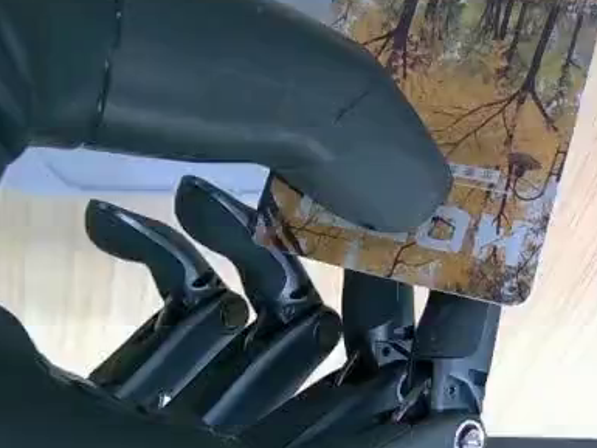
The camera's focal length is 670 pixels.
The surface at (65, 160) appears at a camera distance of 8 inches.
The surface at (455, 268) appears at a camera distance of 5 inches.
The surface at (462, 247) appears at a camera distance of 5 inches.
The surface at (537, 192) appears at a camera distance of 4 inches.
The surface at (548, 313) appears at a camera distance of 11 inches.
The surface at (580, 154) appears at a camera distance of 9 inches.
